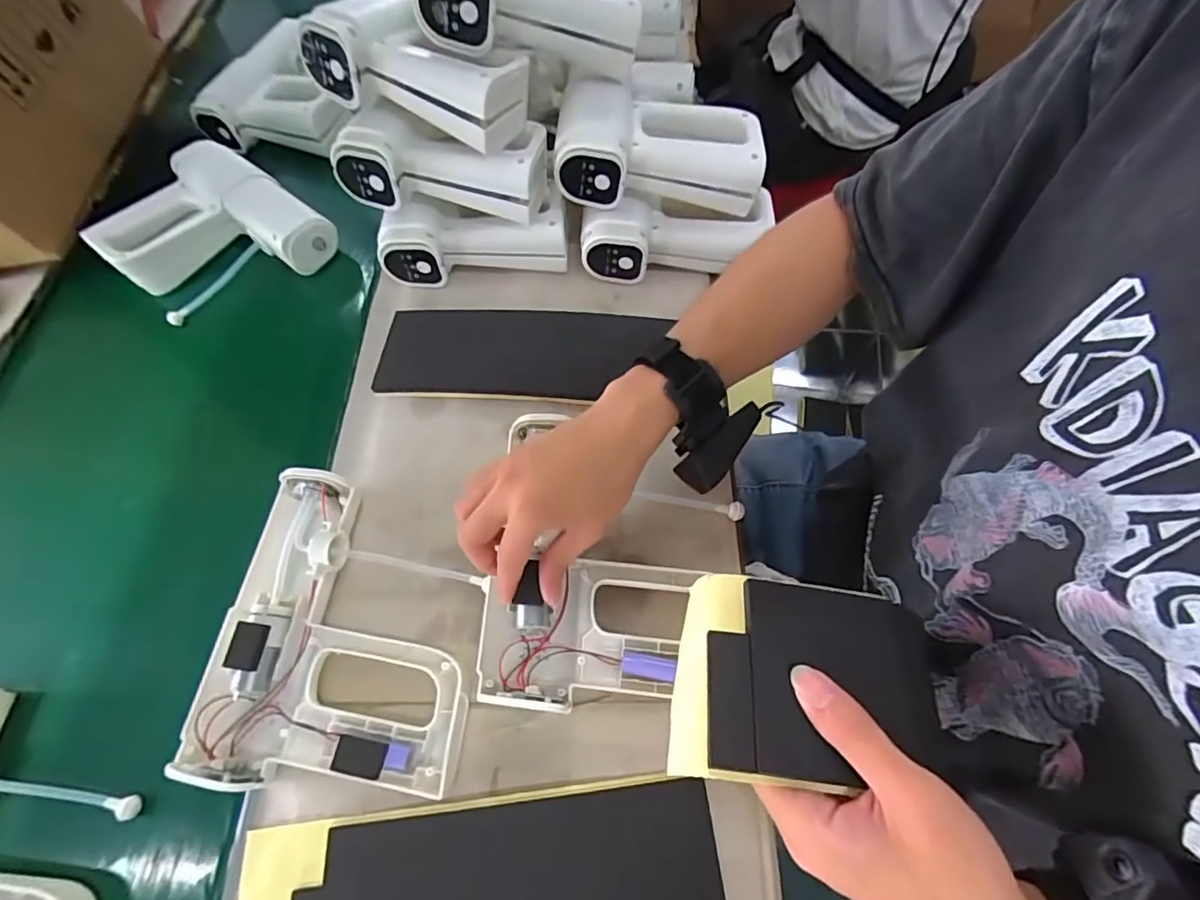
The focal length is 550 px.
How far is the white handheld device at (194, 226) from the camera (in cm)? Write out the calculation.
Opposite edges: (170, 158), (318, 272)
True size: about 20.0 cm
Apparent size = sqrt((318 - 170)^2 + (272 - 158)^2) = 187 px
Distance = focal length * true size / apparent size = 550 * 20.0 / 187 = 58.8 cm
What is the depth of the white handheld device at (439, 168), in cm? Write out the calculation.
Opposite edges: (330, 148), (549, 180)
True size: about 20.0 cm
Apparent size = sqrt((549 - 330)^2 + (180 - 148)^2) = 221 px
Distance = focal length * true size / apparent size = 550 * 20.0 / 221 = 49.8 cm
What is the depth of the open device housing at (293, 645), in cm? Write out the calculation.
Opposite edges: (317, 468), (317, 773)
True size: about 21.9 cm
Apparent size = 773 - 468 = 305 px
Distance = focal length * true size / apparent size = 550 * 21.9 / 305 = 39.5 cm
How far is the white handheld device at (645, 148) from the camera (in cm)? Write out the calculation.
Opposite edges: (556, 132), (764, 174)
True size: about 19.2 cm
Apparent size = sqrt((764 - 556)^2 + (174 - 132)^2) = 212 px
Distance = focal length * true size / apparent size = 550 * 19.2 / 212 = 49.8 cm
